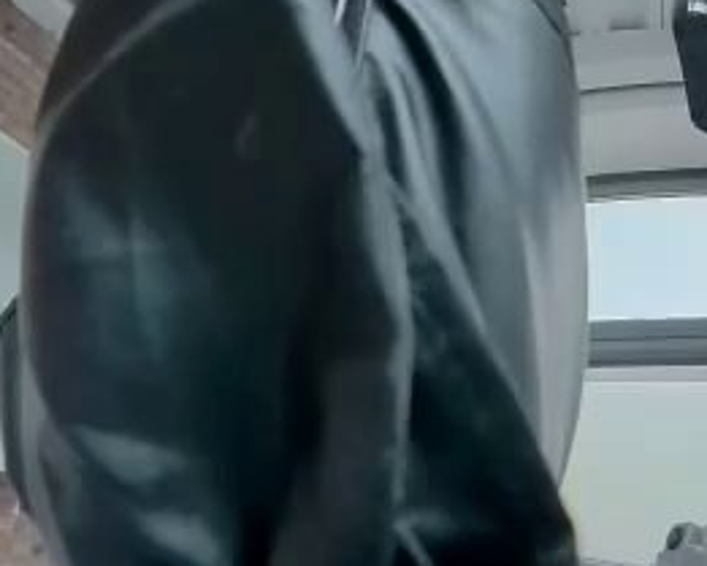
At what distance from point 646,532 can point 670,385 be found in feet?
1.458

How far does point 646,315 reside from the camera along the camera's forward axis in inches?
47.79

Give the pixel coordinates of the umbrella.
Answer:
(302, 358)

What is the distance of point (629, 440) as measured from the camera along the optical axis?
1.067 m

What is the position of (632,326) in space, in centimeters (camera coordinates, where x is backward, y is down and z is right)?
(-118.8, 10.0, 88.2)

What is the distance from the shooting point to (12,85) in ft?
3.191

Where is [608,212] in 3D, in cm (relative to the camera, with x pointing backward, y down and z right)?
(-147.9, -29.7, 95.6)

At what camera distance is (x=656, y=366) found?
1117mm

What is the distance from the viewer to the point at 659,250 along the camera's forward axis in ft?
4.304

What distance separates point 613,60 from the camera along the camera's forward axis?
124.4 centimetres

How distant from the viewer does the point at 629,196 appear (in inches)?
57.37

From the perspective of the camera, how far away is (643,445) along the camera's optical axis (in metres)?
1.040
